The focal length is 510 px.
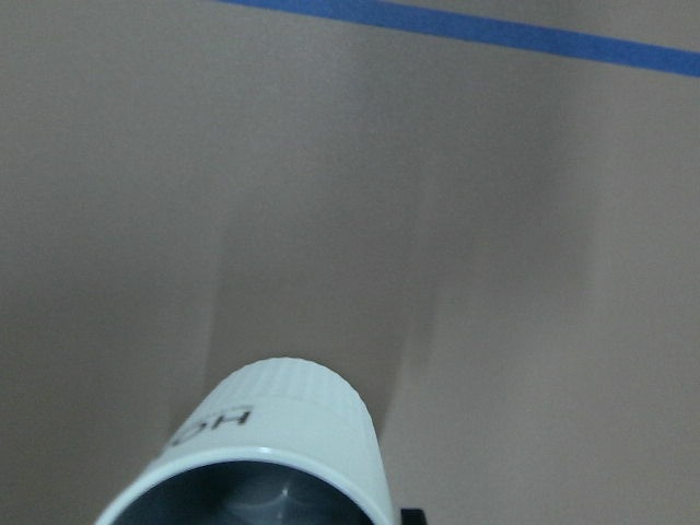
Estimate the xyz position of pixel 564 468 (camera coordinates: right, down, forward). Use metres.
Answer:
(0.094, 0.091, 0.221)

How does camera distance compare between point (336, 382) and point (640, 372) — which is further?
point (640, 372)

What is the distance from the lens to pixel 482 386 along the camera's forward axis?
218 millimetres

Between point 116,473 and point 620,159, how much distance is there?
252 mm

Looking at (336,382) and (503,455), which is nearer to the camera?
(336,382)

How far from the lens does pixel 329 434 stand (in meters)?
0.138

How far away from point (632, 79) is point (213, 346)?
208 mm

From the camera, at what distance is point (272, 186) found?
0.686 ft

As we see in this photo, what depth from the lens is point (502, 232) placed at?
0.213 meters

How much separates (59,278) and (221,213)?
72 millimetres

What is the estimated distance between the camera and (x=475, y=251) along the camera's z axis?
0.700 ft

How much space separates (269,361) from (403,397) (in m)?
0.059

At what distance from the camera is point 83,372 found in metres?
0.212

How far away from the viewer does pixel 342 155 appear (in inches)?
8.23

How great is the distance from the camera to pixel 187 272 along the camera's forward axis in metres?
0.210

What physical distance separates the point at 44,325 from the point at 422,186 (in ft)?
0.551

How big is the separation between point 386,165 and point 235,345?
0.098 metres

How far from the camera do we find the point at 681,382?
0.723 feet

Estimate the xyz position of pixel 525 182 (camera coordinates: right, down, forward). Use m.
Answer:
(0.073, -0.033, 0.212)

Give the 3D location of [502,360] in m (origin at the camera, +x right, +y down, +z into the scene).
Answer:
(0.065, 0.043, 0.217)
